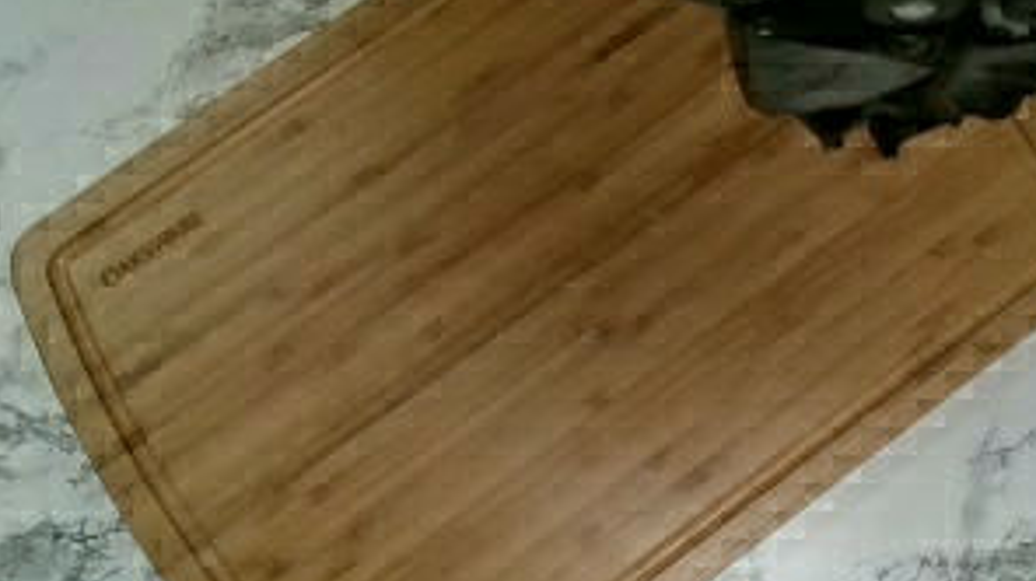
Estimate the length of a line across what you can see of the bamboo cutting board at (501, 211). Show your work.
Physical span ≈ 29.2 cm
Edge pixels: (349, 15), (756, 540)
Span in pixels = sqrt((756 - 349)^2 + (540 - 15)^2) = 664 px
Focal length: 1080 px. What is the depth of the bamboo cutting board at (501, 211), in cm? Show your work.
Distance = focal length * physical span / span in pixels = 1080 * 29.2 / 664 = 47.5 cm
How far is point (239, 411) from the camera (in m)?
0.455
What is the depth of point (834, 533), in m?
0.458
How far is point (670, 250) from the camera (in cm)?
46.4
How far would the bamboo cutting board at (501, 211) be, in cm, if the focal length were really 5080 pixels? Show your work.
Distance = focal length * physical span / span in pixels = 5080 * 29.2 / 664 = 223.4 cm
